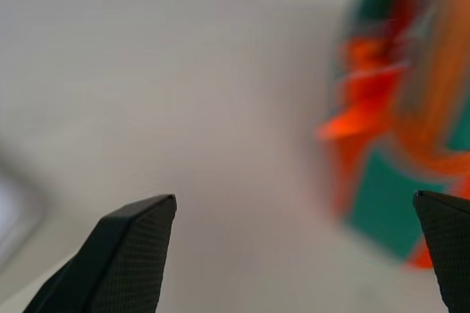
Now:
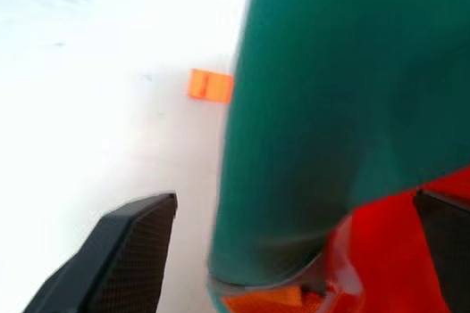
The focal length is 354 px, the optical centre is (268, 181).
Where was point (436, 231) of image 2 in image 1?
on the gripper
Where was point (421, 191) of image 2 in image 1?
on the gripper
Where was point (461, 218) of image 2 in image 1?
on the gripper
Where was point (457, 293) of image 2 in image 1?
on the gripper
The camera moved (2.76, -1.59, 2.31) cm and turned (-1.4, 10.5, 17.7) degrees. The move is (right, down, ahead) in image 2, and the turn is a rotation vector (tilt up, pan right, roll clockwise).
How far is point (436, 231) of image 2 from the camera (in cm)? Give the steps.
In image 1: it moves with the camera, so can't triangulate
Estimated depth: about 8.7 cm
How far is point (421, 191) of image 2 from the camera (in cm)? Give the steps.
In image 1: it moves with the camera, so can't triangulate
Estimated depth: about 9.5 cm
